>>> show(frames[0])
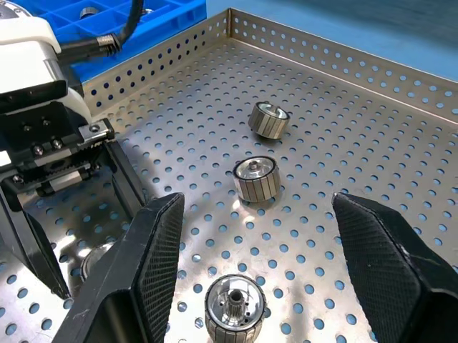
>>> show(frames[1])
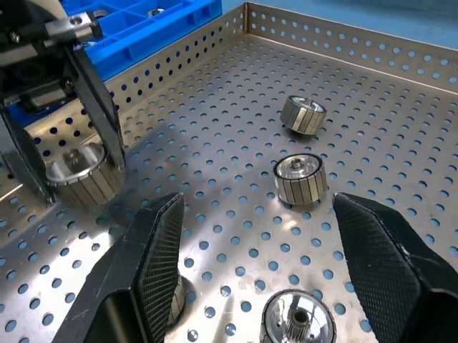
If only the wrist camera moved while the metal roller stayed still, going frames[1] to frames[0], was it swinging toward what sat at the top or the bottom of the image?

The top.

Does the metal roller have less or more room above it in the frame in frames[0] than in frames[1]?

More.

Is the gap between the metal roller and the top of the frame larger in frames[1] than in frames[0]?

No.

